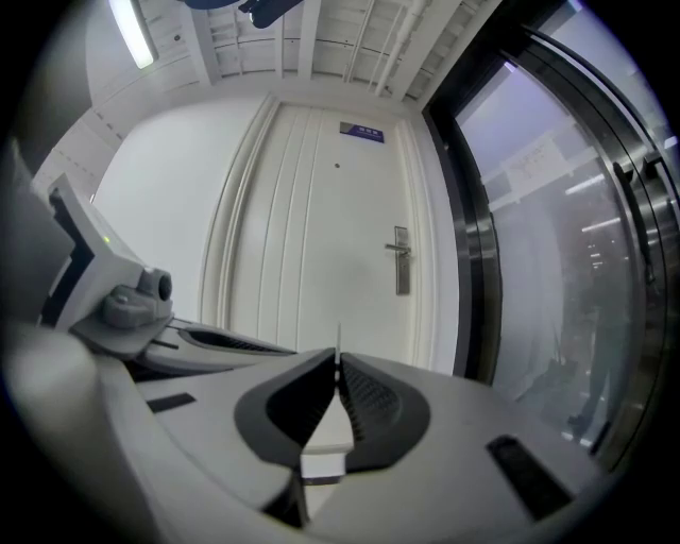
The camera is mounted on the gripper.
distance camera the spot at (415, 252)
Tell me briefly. Depth: 28.2 inches.
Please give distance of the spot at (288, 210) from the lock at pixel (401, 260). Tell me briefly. About 21.7 inches.
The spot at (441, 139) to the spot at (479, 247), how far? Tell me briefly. ~30.7 inches
